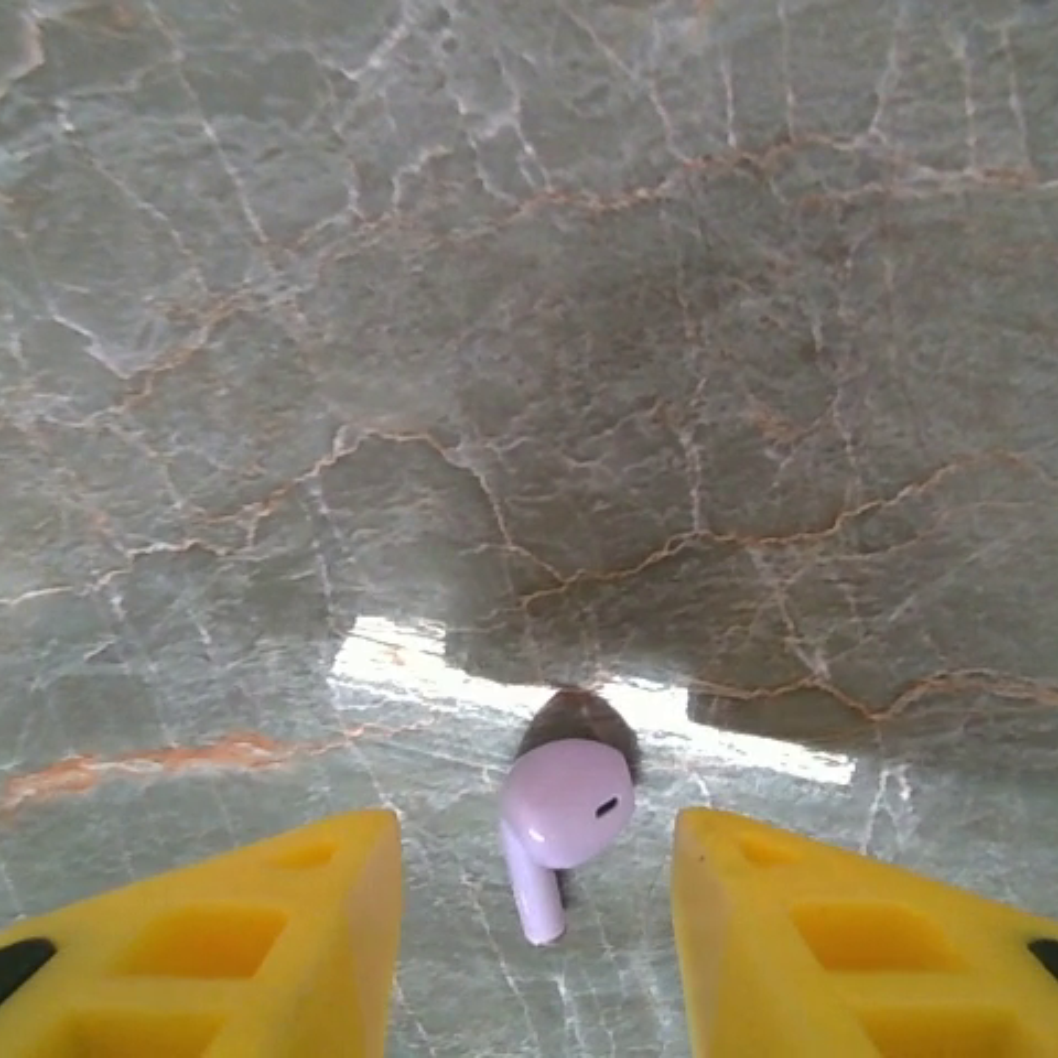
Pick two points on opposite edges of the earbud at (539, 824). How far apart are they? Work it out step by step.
Physical size ≈ 1.3 cm
Opposite edges: (503, 803), (592, 856)
Size in the image = √((592 - 503)² + (856 - 803)²) = 104 px
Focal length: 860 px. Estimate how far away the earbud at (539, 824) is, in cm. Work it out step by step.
Depth = focal length × physical size / size in the image = 860 × 1.3 / 104 = 10.8 cm
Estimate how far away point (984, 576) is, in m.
0.095
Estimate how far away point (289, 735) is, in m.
0.123
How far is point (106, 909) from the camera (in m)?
0.068
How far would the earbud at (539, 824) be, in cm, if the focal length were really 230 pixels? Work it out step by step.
Depth = focal length × physical size / size in the image = 230 × 1.3 / 104 = 2.9 cm
